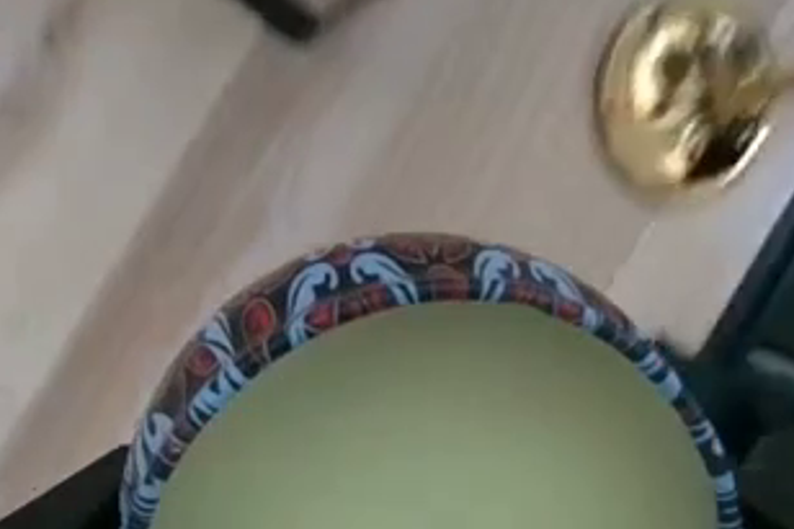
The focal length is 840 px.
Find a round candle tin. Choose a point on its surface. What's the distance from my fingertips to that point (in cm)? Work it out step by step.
Where the fingertips would meet: at (388, 469), depth ≈ 11.0 cm
Round candle tin: at (424, 522), depth ≈ 8.6 cm
Ahead = object depth - fingertip depth = 8.6 - 11.0 = -2.4 cm
Right of the fingertips ≈ 0.2 cm
Down from the fingertips ≈ 0.1 cm
Straight-line distance = sqrt(ahead^2 + right^2 + down^2) = sqrt((-2.4)^2 + 0.2^2 + 0.1^2) = 2.4 cm
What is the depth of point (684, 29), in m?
0.26
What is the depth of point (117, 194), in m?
0.22
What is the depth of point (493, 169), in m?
0.25
